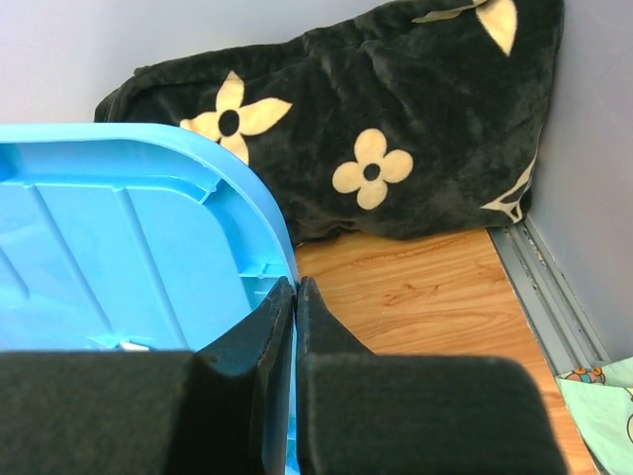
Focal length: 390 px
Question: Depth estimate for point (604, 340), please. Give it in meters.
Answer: 0.509

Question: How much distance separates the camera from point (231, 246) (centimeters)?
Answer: 14.4

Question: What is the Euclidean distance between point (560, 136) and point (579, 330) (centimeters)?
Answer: 26.2

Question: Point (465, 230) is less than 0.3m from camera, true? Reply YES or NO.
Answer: NO

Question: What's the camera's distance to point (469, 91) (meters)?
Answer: 0.445

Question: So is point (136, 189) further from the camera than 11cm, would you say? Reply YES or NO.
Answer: YES

